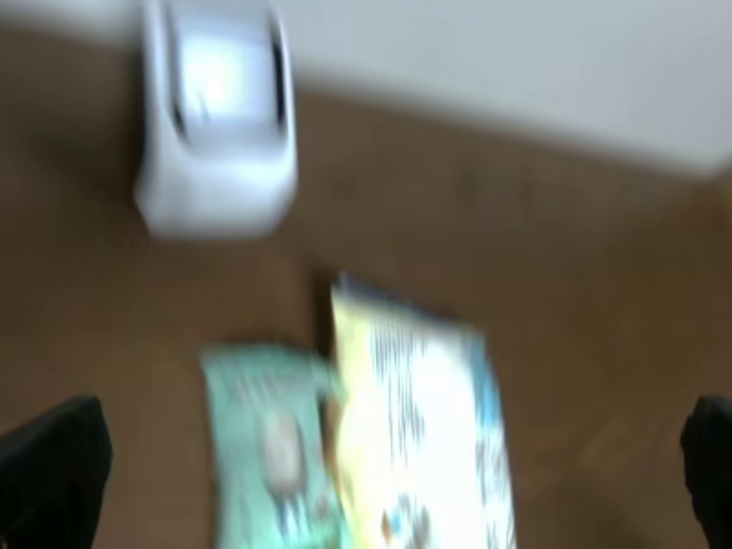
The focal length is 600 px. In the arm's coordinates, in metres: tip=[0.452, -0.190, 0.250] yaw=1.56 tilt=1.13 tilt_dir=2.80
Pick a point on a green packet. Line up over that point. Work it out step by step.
Green packet: at (270, 382)
Going straight down, the gripper lands at: (71, 537)
Offset right in the image ≈ 0.074 m
Offset up in the image ≈ 0.078 m
Image right, in the arm's axes = (cos(yaw), sin(yaw)) = (cos(1.56), sin(1.56)) = (0.011, 1.000)
Image up, in the arm's axes = (-sin(yaw), cos(yaw)) = (-1.000, 0.011)
Move = offset right × image right + offset up × image up = 0.074 × (0.011, 1.000) + 0.078 × (-1.000, 0.011) = (-0.077, 0.075) m
New position = tip + move = (0.452, -0.190) + (-0.077, 0.075) = (0.375, -0.115) m
Distance to move = √((-0.077)² + 0.075²) = 0.107 m
Lined up before moving (within 0.02 m)? 0.107 ≥ 0.02, so no
